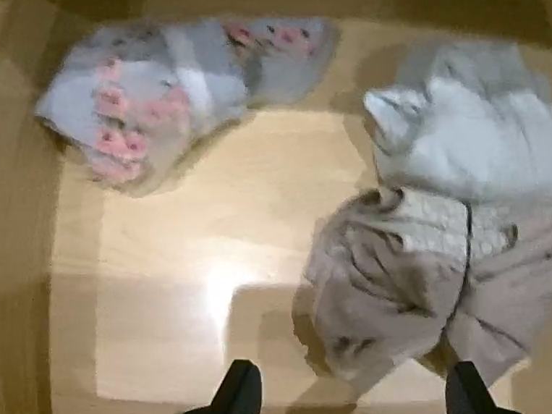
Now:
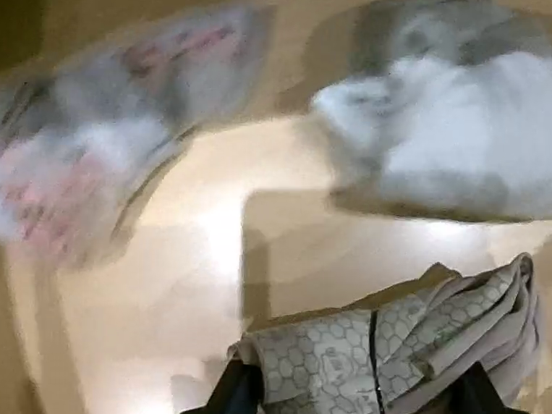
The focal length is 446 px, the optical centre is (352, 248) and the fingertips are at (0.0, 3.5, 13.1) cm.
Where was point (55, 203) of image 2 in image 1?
[138, 120]
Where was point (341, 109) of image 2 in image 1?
[383, 108]
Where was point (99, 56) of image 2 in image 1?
[204, 21]
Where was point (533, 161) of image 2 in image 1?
[529, 174]
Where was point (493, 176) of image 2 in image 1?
[495, 179]
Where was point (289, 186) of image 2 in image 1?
[328, 164]
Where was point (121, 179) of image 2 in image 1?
[199, 118]
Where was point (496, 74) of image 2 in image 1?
[508, 105]
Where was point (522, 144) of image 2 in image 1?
[521, 159]
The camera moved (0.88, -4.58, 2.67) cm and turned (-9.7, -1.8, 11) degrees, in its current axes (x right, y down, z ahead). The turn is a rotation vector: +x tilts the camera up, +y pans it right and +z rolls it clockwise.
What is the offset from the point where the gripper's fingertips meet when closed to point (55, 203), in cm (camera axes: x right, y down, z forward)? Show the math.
Match in image 1: (138, 120)
Lens distortion: significant, but it mostly cancels in the depth
With the camera's turn undone = (138, 120) rotated by (9.7, 1.8, -11) degrees = (115, 82)
Disparity in y = 82 − 203 = -121 px
Pixels from centre = 82 − 248 = -166 px
Depth = (focal length × move down − pixels from centre × move ahead) ÷ disparity = (446 × (-4.58) − (-166) × 2.67) ÷ (-121) = (-2042.68 − (-443.22)) ÷ (-121) = -1599.46 ÷ (-121) = 13.2 cm
Right of the camera ≈ -10.5 cm
Down from the camera ≈ -1.6 cm
From the fingertips = (right, down, depth) − fingertips = (-10.5, -1.6, 13.2) − (0.0, 3.5, 13.1) = (-10.5, -5.1, 0.1) cm
Between the fingers? no
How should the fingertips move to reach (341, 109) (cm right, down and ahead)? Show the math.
Match in image 1: (383, 108)
Lens distortion: small
With the camera's turn undone = (383, 108) rotated by (9.7, 1.8, -11) degrees = (363, 14)
Disparity in y = 14 − 109 = -95 px
Pixels from centre = 14 − 248 = -234 px
Depth = (focal length × move down − pixels from centre × move ahead) ÷ disparity = (446 × (-4.58) − (-234) × 2.67) ÷ (-95) = (-2042.68 − (-624.78)) ÷ (-95) = -1417.9 ÷ (-95) = 14.9 cm
Right of the camera ≈ -0.4 cm
Down from the camera ≈ -4.8 cm
From the fingertips = (right, down, depth) − fingertips = (-0.4, -4.8, 14.9) − (0.0, 3.5, 13.1) = (-0.4, -8.3, 1.8) cm
Between the fingers? no
